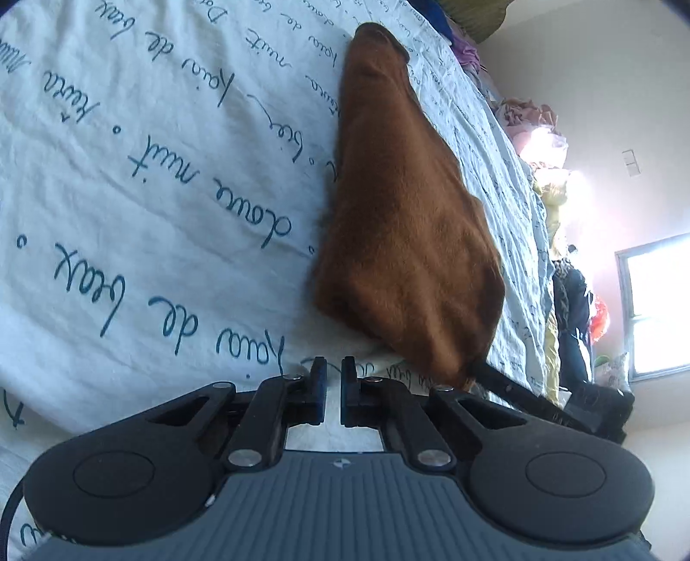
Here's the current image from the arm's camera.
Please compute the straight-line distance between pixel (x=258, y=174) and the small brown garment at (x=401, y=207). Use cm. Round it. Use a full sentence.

Going straight from pixel (x=258, y=174) to the small brown garment at (x=401, y=207) covers 9 cm.

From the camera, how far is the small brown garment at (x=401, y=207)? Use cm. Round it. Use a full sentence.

Measured from the camera, the small brown garment at (x=401, y=207) is 19 cm away.

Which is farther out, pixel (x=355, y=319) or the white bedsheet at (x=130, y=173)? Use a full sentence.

In terms of distance to the camera, between pixel (x=355, y=319) and the white bedsheet at (x=130, y=173) the larger belongs to pixel (x=355, y=319).

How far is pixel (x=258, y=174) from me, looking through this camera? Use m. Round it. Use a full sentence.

From where the picture was taken, pixel (x=258, y=174) is about 0.17 m away.

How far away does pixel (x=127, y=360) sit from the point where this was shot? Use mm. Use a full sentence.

The depth of pixel (x=127, y=360) is 106 mm.

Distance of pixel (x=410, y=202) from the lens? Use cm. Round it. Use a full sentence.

The range from the camera to pixel (x=410, y=202) is 19 cm.

